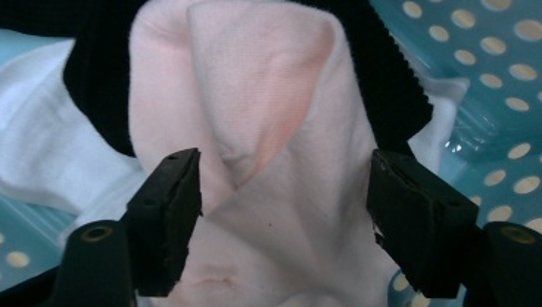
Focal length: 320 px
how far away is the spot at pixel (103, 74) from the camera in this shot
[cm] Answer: 12.5 cm from the camera.
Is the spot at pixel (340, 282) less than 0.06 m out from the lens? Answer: no
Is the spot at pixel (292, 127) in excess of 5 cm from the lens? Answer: yes
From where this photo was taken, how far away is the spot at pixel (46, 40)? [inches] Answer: 5.9 in from the camera.
